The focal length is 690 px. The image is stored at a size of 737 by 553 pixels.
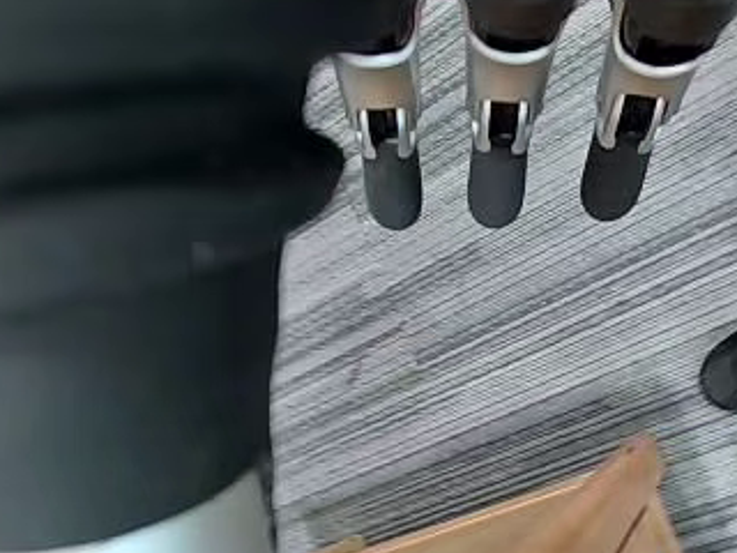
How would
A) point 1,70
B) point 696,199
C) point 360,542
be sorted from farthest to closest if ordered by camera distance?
point 360,542 → point 696,199 → point 1,70

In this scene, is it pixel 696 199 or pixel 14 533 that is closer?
pixel 14 533

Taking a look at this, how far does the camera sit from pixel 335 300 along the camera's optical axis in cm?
73.9

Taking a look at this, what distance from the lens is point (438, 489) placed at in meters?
0.68

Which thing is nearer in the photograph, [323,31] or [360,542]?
[323,31]

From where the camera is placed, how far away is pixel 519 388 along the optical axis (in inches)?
25.09

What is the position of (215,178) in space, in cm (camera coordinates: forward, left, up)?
(5.3, 1.1, 0.7)

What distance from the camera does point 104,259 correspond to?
0.05 meters

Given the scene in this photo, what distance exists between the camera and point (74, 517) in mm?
58

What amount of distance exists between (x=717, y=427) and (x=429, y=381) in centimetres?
27.1

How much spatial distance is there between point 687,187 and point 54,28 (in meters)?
0.59

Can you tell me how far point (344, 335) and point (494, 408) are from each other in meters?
0.18

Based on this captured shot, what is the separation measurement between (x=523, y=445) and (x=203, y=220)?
62.4 cm

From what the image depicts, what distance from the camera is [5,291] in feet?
0.16

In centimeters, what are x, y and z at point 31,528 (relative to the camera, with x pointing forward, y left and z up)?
(5.8, 2.7, -2.1)

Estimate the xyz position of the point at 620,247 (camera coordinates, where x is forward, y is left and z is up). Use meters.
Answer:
(0.592, -0.219, 0.026)

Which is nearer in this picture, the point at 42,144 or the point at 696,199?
the point at 42,144

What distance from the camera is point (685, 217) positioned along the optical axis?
22.28 inches

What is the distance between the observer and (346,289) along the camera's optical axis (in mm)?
730

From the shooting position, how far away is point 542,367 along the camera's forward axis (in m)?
0.62

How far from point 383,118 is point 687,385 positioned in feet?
1.63

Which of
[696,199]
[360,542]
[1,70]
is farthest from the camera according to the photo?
[360,542]

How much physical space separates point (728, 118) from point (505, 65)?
483 millimetres
